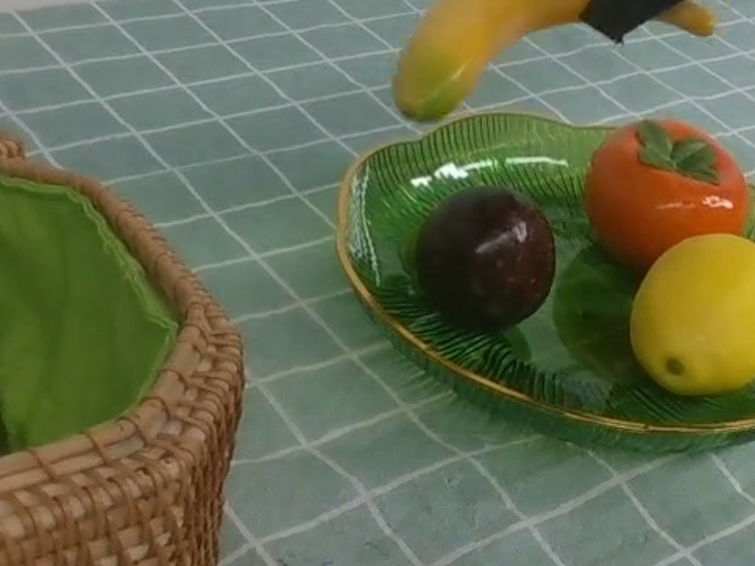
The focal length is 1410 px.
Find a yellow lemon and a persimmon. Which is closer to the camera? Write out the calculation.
Yellow lemon: pixel (707, 318), depth ≈ 58.6 cm
Persimmon: pixel (666, 183), depth ≈ 66.0 cm
Depths: 58.6 < 66.0
Closer to the camera: yellow lemon
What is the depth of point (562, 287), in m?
0.666
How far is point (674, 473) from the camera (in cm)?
57.0
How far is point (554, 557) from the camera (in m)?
0.519
